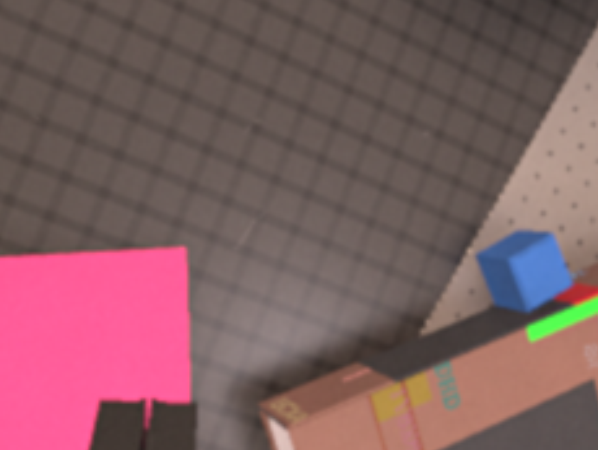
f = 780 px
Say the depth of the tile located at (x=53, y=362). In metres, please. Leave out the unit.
0.253
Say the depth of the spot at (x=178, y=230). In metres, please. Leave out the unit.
0.271
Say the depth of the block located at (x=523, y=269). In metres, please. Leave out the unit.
0.301
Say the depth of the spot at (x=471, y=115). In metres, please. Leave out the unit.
0.317
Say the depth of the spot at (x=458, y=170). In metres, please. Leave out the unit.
0.315
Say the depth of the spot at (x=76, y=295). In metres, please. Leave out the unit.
0.255
